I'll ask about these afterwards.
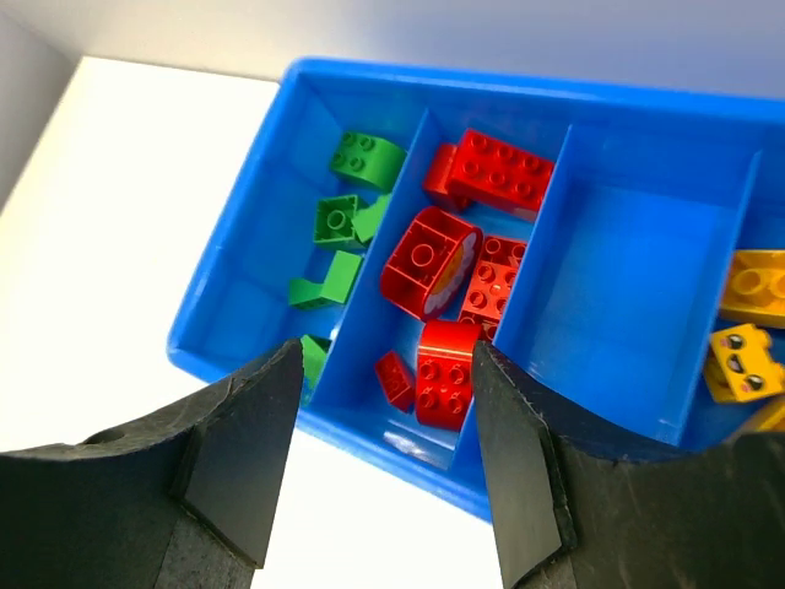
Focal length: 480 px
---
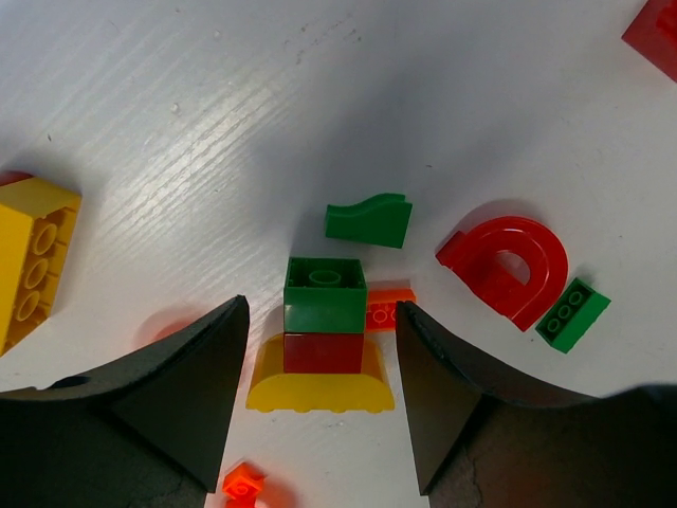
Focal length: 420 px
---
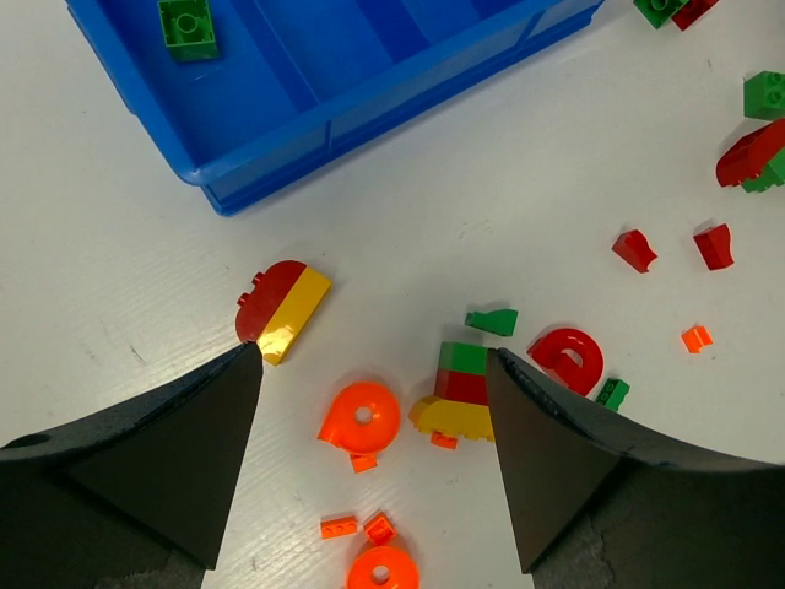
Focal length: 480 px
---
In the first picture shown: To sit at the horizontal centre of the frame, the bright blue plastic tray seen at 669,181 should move left.
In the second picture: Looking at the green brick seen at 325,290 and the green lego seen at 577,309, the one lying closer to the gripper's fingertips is the green brick.
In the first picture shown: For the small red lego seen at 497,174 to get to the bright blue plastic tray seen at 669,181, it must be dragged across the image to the right.
